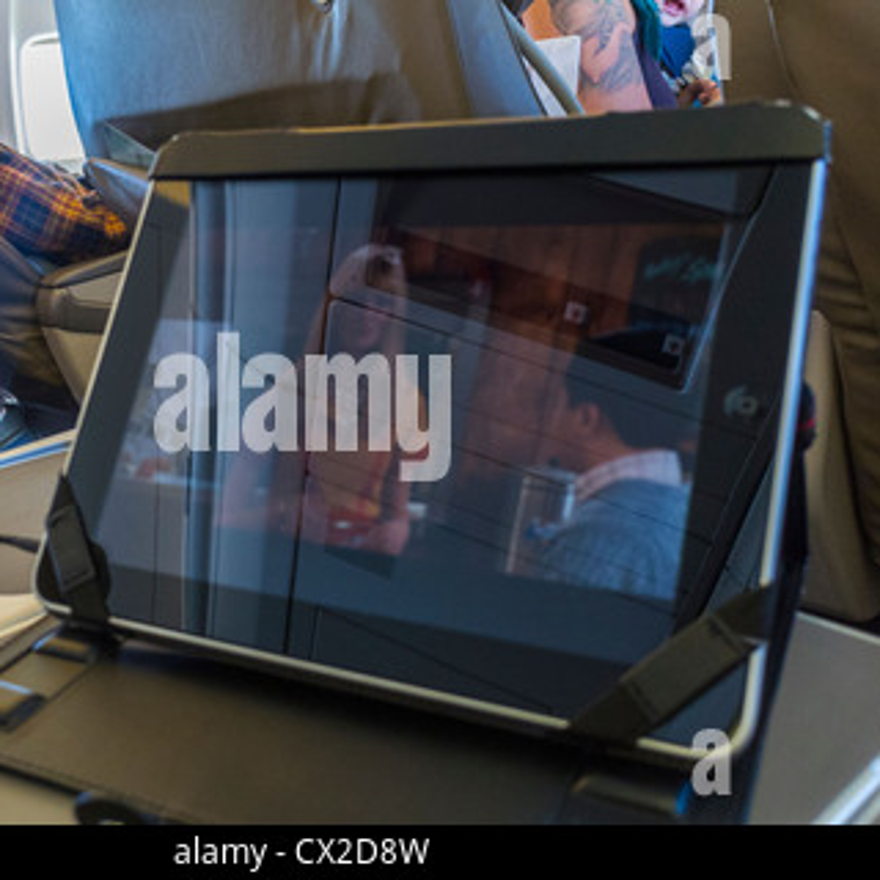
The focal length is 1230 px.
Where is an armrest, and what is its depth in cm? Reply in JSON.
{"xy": [81, 295], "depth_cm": 200.0}
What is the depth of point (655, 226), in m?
0.975
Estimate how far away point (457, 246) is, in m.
1.035
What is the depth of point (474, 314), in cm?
103.6
